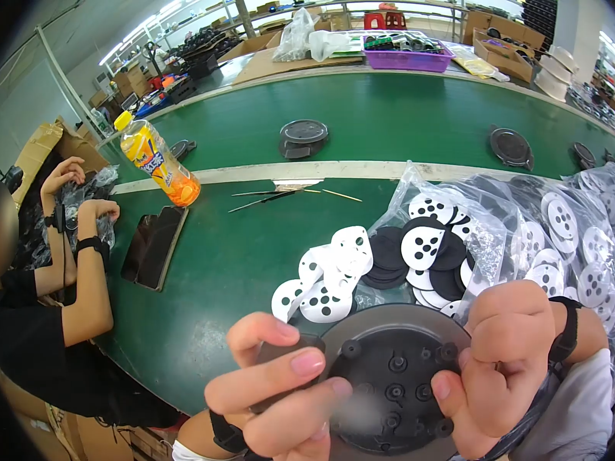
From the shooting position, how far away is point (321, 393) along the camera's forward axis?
78 mm

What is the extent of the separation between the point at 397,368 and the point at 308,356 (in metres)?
0.04

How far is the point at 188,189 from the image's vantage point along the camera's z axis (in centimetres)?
39.1

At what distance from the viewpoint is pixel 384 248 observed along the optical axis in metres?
0.28

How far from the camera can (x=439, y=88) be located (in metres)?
0.53

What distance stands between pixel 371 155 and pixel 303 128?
28.8 cm

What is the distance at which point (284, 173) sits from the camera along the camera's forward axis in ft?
1.29

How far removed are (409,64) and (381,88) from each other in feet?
0.48

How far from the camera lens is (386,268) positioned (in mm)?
266

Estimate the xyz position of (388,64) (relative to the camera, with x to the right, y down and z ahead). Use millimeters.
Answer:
(212, -451, 498)

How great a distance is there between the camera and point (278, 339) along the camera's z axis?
91 mm

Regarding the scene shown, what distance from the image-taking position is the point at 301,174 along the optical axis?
0.38 metres

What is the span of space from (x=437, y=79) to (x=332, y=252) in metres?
0.66

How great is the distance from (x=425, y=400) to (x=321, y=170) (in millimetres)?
349

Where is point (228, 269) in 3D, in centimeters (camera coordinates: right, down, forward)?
(-11.2, 5.5, 32.1)

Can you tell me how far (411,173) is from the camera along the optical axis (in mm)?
260

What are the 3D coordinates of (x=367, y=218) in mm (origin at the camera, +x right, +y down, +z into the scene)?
(81, -16, 313)

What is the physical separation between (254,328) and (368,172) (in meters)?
0.32
